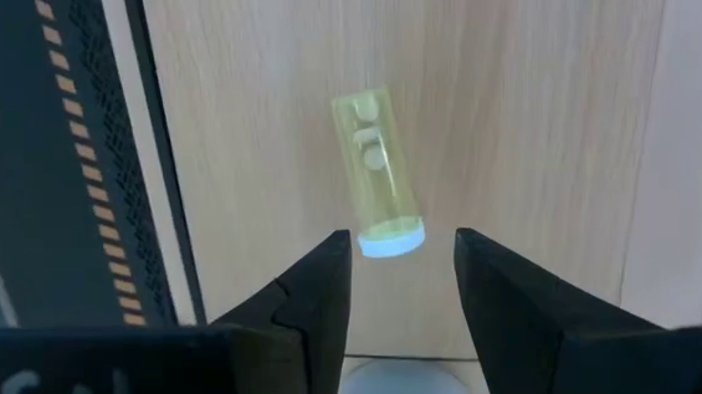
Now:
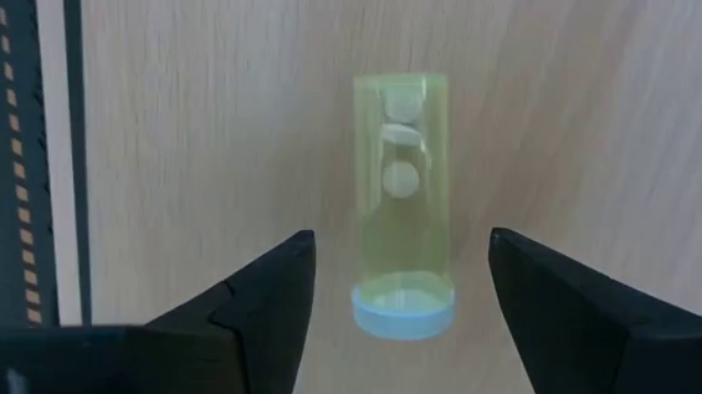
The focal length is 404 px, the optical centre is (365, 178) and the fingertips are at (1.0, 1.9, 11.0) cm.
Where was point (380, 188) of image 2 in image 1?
[363, 168]
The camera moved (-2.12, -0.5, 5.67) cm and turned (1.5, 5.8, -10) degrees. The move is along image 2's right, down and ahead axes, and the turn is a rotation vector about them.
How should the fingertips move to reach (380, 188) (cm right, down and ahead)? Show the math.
In image 1: (363, 168)
Lens distortion: small
Without the rotation = (363, 168) rotated by (-1.5, -5.8, 10) degrees = (323, 175)
Parallax in x = 323 − 380 = -57 px
Pixels from centre = 323 − 365 = -42 px
Depth = (focal length × move right − pixels from centre × move ahead) ÷ parallax = (404 × (-2.12) − (-42) × 5.67) ÷ (-57) = (-856.48 − (-238.14)) ÷ (-57) = -618.34 ÷ (-57) = 10.8 cm
Right of the camera = (x − centre x) × depth ÷ focal length = (380 − 365) × 10.8 ÷ 404 = 0.4 cm
Down from the camera = (y − centre y) × depth ÷ focal length = (188 − 178) × 10.8 ÷ 404 = 0.3 cm
Offset = (right, down, depth) − fingertips = (0.4, 0.3, 10.8) − (1.0, 1.9, 11.0) = (-0.6, -1.6, -0.2) cm
Would the fingertips close on that exact spot? maybe
